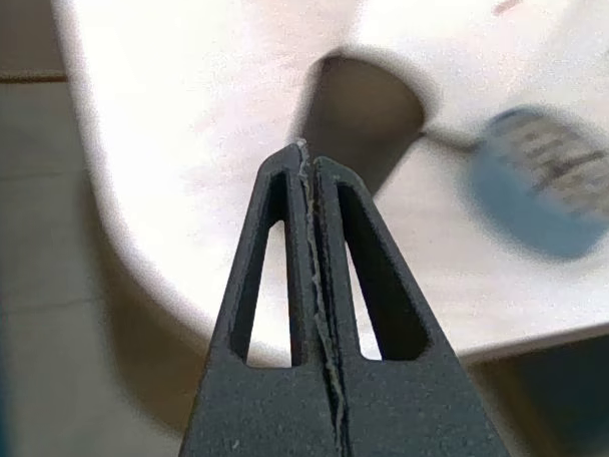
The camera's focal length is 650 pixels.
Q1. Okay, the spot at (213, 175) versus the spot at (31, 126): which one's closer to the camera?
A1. spot at (213, 175)

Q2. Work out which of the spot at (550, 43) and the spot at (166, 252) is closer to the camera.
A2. spot at (166, 252)

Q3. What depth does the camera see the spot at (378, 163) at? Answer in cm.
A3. 39.9

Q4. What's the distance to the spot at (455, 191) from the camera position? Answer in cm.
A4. 55.1

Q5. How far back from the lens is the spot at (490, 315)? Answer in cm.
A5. 46.9

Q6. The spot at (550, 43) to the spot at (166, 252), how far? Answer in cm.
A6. 32.2

